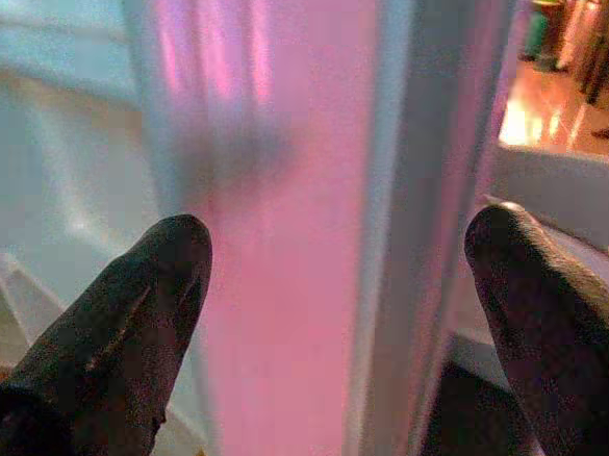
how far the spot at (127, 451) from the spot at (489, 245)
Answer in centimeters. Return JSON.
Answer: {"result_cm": 7.8}
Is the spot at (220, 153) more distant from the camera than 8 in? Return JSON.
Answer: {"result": false}
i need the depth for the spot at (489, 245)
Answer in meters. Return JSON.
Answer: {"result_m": 0.089}
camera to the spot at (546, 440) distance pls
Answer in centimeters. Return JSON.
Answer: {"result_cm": 7.1}
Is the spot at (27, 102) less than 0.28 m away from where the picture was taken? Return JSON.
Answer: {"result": false}
